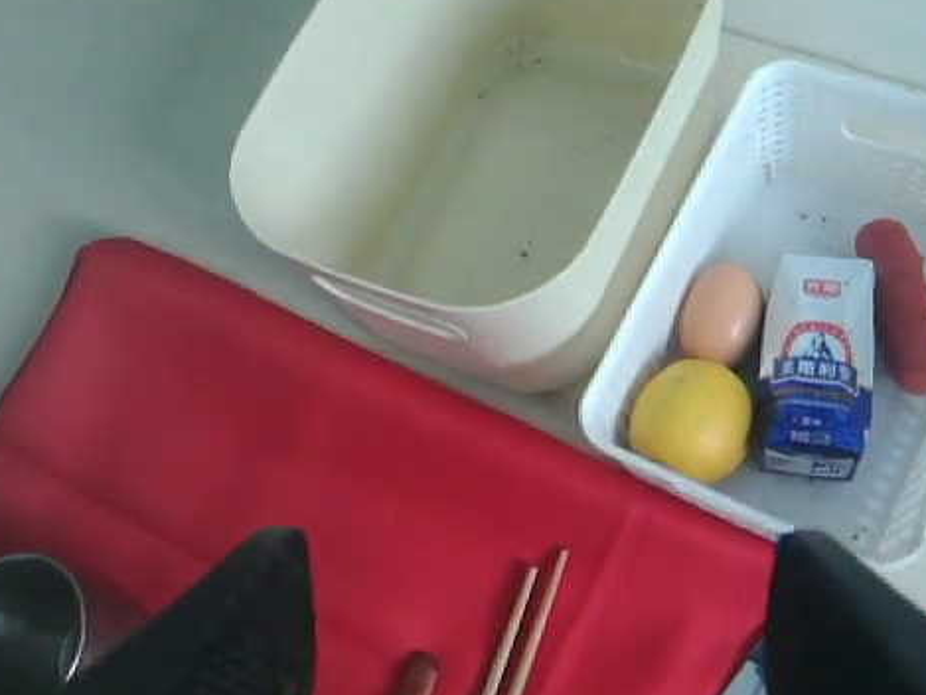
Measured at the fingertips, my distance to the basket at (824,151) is 17.3 inches.
